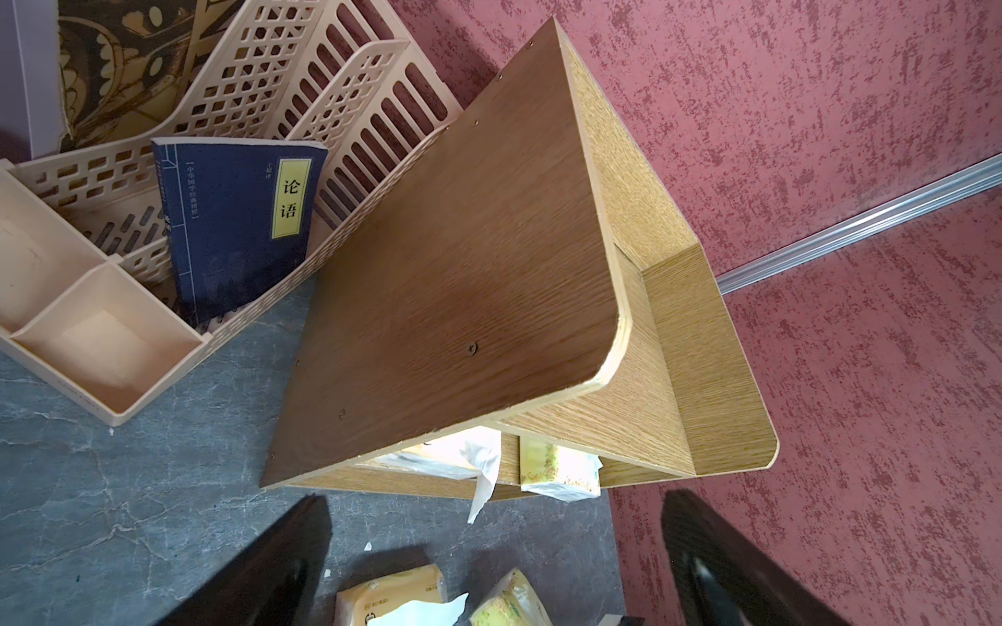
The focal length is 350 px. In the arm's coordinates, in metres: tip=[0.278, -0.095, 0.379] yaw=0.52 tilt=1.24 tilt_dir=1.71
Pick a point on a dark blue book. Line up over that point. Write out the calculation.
Dark blue book: at (238, 188)
Spot straight below the gripper: (188, 550)
Offset right in the picture ≈ -0.090 m, after correcting for the viewing angle (in raw pixels, the point is right of the landing spot)
Offset up in the picture ≈ 0.250 m
Picture right, in the arm's axes = (cos(yaw), sin(yaw)) = (cos(0.52), sin(0.52)) = (0.868, 0.497)
Picture up, in the arm's axes = (-sin(yaw), cos(yaw)) = (-0.497, 0.868)
Move = offset right · picture right + offset up · picture up = -0.090 · (0.868, 0.497) + 0.250 · (-0.497, 0.868) = (-0.202, 0.172) m
New position = tip + move = (0.278, -0.095) + (-0.202, 0.172) = (0.076, 0.077) m
Distance to move = √((-0.202)² + 0.172²) = 0.265 m
Lined up to begin with (within 0.02 m)? 0.265 ≥ 0.02, so no
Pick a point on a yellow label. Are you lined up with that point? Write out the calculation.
Yellow label: at (294, 168)
Spot straight below the gripper: (188, 550)
Offset right in the picture ≈ -0.062 m, after correcting for the viewing angle (in raw pixels, the point is right of the landing spot)
Offset up in the picture ≈ 0.289 m
Picture right, in the arm's axes = (cos(yaw), sin(yaw)) = (cos(0.52), sin(0.52)) = (0.868, 0.497)
Picture up, in the arm's axes = (-sin(yaw), cos(yaw)) = (-0.497, 0.868)
Move = offset right · picture right + offset up · picture up = -0.062 · (0.868, 0.497) + 0.289 · (-0.497, 0.868) = (-0.197, 0.220) m
New position = tip + move = (0.278, -0.095) + (-0.197, 0.220) = (0.081, 0.125) m
Distance to move = √((-0.197)² + 0.220²) = 0.295 m
Lined up (within 0.02 m)? 0.295 ≥ 0.02, so no
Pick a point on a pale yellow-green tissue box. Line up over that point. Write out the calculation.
Pale yellow-green tissue box: at (558, 470)
Spot straight below the gripper: (188, 550)
Offset right in the picture ≈ 0.243 m
Offset up in the picture ≈ 0.064 m
Picture right, in the arm's axes = (cos(yaw), sin(yaw)) = (cos(0.52), sin(0.52)) = (0.868, 0.497)
Picture up, in the arm's axes = (-sin(yaw), cos(yaw)) = (-0.497, 0.868)
Move = offset right · picture right + offset up · picture up = 0.243 · (0.868, 0.497) + 0.064 · (-0.497, 0.868) = (0.179, 0.176) m
New position = tip + move = (0.278, -0.095) + (0.179, 0.176) = (0.457, 0.081) m
Distance to move = √(0.179² + 0.176²) = 0.251 m
Lined up to begin with (within 0.02 m)? 0.251 ≥ 0.02, so no
